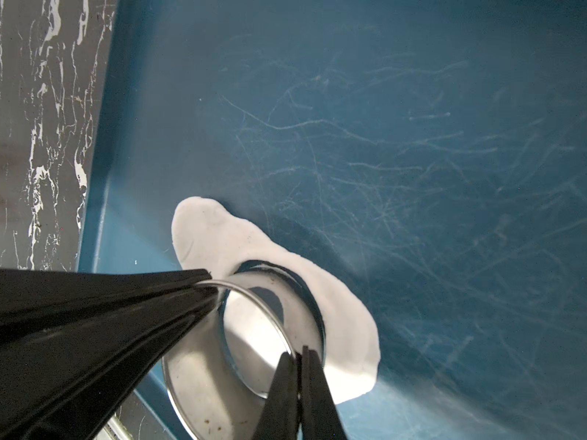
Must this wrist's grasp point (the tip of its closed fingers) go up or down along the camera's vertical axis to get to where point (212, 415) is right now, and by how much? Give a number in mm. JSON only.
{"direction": "down", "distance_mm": 33}

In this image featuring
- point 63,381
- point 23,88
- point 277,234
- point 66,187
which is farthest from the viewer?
point 23,88

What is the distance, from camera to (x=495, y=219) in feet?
0.285

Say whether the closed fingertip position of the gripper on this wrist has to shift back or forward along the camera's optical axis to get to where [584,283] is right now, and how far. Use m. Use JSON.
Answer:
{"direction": "back", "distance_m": 0.017}

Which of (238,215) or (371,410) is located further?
(238,215)

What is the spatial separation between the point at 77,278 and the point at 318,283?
0.095 m

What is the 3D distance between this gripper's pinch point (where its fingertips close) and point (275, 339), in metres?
0.032

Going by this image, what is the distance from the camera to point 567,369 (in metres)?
0.080

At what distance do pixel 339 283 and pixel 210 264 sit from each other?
7.6 centimetres

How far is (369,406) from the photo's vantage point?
110 mm

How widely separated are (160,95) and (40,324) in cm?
13.4

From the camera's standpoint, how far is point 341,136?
0.362 feet

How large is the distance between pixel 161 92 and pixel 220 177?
0.071 meters

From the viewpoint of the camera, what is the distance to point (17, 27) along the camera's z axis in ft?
0.847

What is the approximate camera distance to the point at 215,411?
11.6 cm

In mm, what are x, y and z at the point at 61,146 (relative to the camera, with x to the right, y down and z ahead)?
(-212, -63, 232)

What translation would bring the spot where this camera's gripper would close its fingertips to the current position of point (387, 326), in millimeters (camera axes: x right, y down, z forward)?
(38, -8, 11)

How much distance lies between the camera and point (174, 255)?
164 mm

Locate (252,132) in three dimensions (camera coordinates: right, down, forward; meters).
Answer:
(-0.021, -0.043, 0.132)

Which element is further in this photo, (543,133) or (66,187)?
(66,187)

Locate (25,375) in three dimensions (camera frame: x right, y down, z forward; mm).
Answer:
(-75, 41, 70)

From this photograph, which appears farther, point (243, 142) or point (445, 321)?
point (243, 142)

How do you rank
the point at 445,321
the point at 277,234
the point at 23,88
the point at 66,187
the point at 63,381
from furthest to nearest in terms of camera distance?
1. the point at 23,88
2. the point at 66,187
3. the point at 277,234
4. the point at 445,321
5. the point at 63,381

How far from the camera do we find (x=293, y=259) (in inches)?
4.79

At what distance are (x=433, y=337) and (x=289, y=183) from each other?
89 millimetres

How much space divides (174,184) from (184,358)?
96 millimetres

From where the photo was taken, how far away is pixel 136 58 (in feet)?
0.566
